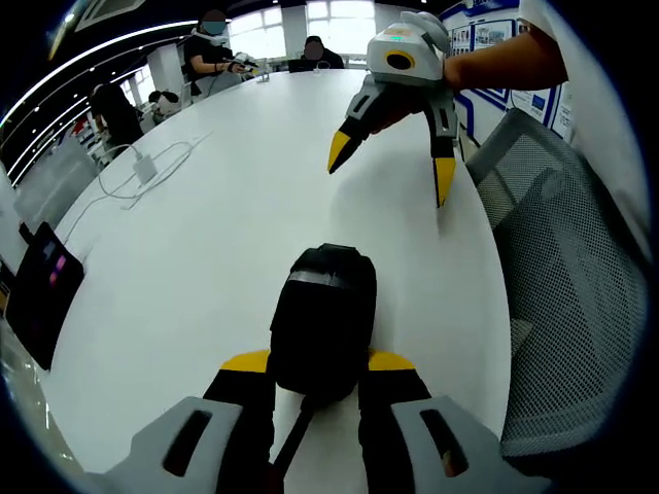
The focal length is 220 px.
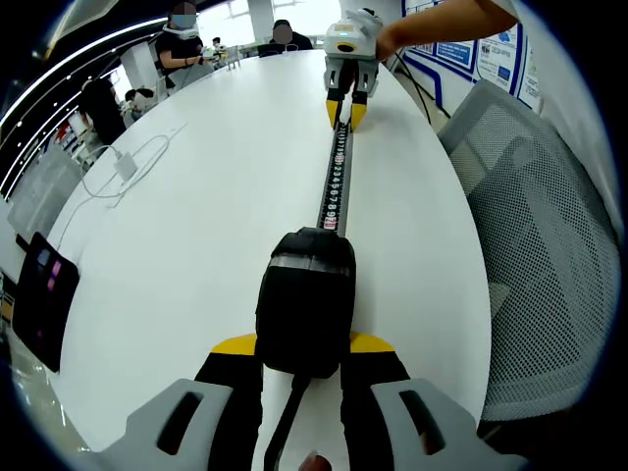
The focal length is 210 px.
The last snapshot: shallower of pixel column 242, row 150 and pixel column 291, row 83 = Pixel column 242, row 150
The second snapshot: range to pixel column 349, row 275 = 88 mm
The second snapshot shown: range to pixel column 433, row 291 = 163 mm
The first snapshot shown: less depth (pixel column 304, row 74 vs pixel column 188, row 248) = Pixel column 188, row 248
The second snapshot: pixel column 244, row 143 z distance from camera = 313 mm
